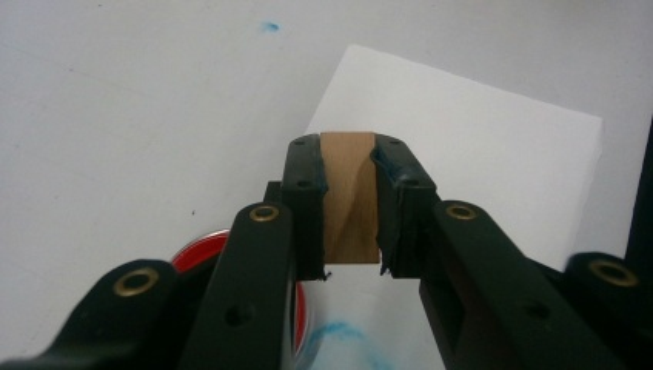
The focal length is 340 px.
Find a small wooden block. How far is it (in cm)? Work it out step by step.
Location: (350, 195)
Endpoints: (348, 132), (352, 262)
Size in the image = sqrt((352 - 348)^2 + (262 - 132)^2) = 130 px
Actual size ≈ 3.9 cm
Depth = focal length * actual size / size in the image = 340 * 3.9 / 130 = 10.2 cm
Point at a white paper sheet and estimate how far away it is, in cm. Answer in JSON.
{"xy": [479, 147], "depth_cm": 18.2}
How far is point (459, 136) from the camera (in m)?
0.185
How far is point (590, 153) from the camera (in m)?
0.175
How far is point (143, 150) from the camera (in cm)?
20.2
